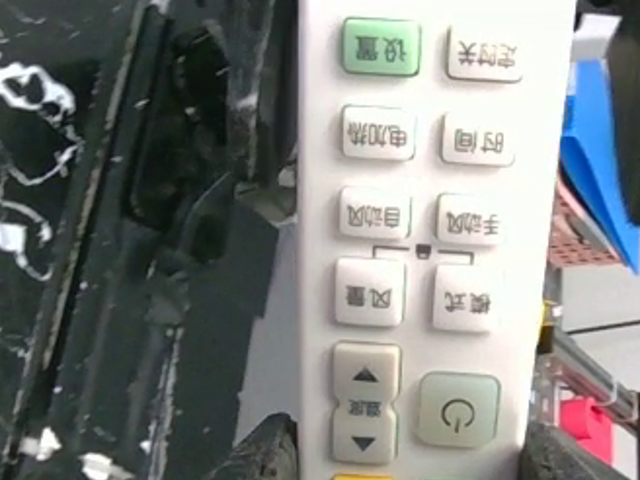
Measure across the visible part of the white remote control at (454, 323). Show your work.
Real span ≈ 3.4 cm
Edges: (300, 314), (538, 329)
Apparent span = √((538 − 300)² + (329 − 314)²) = 238 px
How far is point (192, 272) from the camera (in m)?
0.478
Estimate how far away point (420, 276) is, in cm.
11.7
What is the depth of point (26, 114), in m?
0.402
